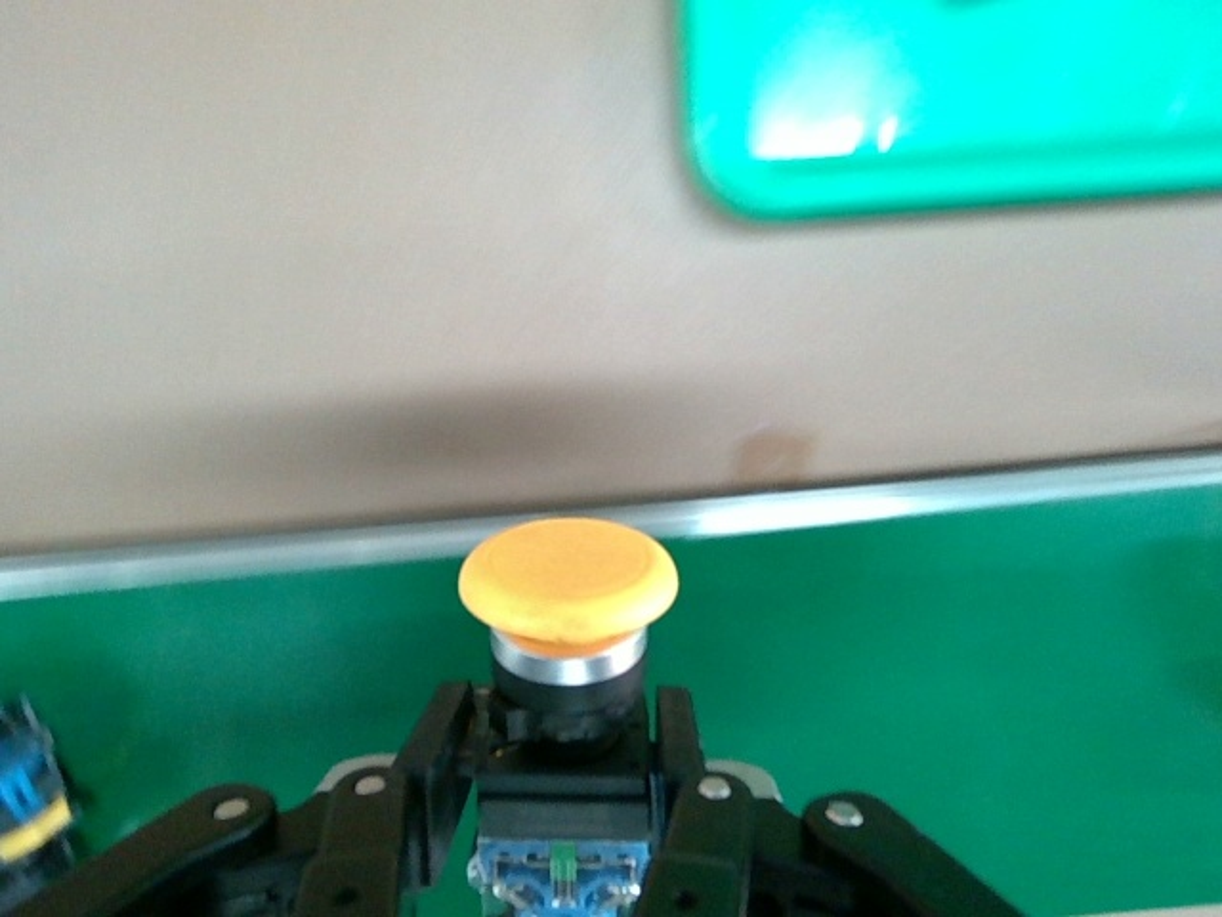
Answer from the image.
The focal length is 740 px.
(1) width of the yellow-capped button at pixel x=566, y=587? In centimetres, please. Just the number.
Solution: 4.1
(2) Between the yellow-capped button at pixel x=566, y=587 and the green tray at pixel x=829, y=106, how far is it? In centimetres, please. Just the number.
Solution: 20.5
(3) Can you tell how far the yellow-capped button at pixel x=566, y=587 is from the camera? In centimetres, please. Just the number.
Solution: 13.5
(4) How far away from the viewer does the green tray at pixel x=829, y=106 sit? In centimetres, please. Just the number.
Solution: 25.3
